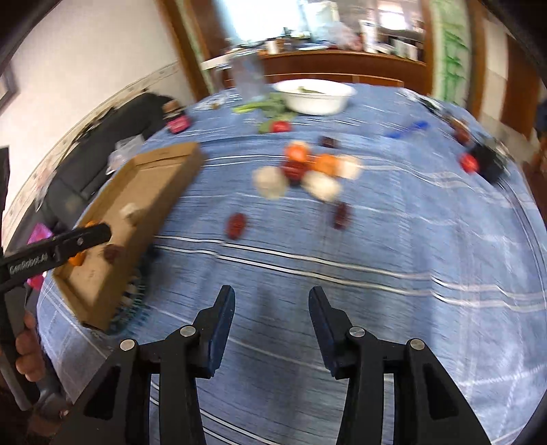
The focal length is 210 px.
1. quick q: the surface at (247, 291) farther from cam than the shallow cardboard tray seen at (150, 170)?
A. No B. Yes
A.
2. What is the true 3D distance from the white bowl seen at (315, 94) to the surface at (405, 270)?
A. 302 mm B. 657 mm C. 446 mm
A.
3. what is distance of the surface at (154, 238) to the camera
A. 1841 mm B. 937 mm C. 243 mm D. 477 mm
C.
4. is the surface at (405, 270) behind the red tomato seen at (280, 126) depth-wise
A. No B. Yes
A.
5. What's the distance from my viewpoint to the white bowl seen at (315, 94)?
A. 578 mm B. 289 mm
B.
6. Could you estimate how far the surface at (100, 253) is from the camera?
A. 496 mm B. 251 mm
B.
7. Quick one: the surface at (292, 120) or the surface at (135, 92), which is farther out from the camera?
A. the surface at (135, 92) B. the surface at (292, 120)
A.
